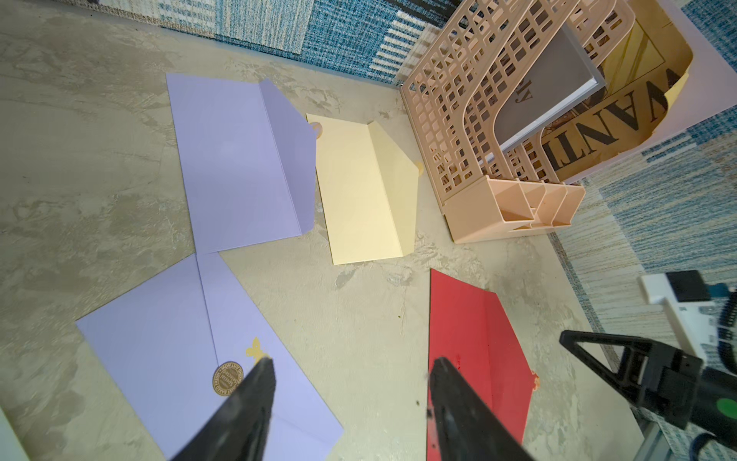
Q: Which way, right or left in the camera view, would the lilac envelope located at (x=247, y=145) need to slide to close the horizontal gap with the red envelope located at (x=472, y=333)?
1: left 2: right
A: 2
Q: Would a robot that believes the red envelope located at (x=472, y=333) is further left than the round gold seal in this view be mistaken?
1: no 2: yes
A: 2
Q: In an upside-down mirrored copy of this picture, flipped only top to bottom, which half holds the round gold seal: right or left?
1: right 2: left
A: 2
Q: If the gripper traveled in a straight line from the camera to each object, which trip would be shorter, the red envelope located at (x=472, y=333) or the round gold seal?
1: the red envelope 2: the round gold seal
A: 2
Q: Relative to the lilac envelope located at (x=247, y=145), is steering to the left a move toward or away from it?
1: toward 2: away from
A: 1
Q: Does the round gold seal fall short of being as close to the camera as the red envelope located at (x=472, y=333)?
1: no 2: yes
A: 1
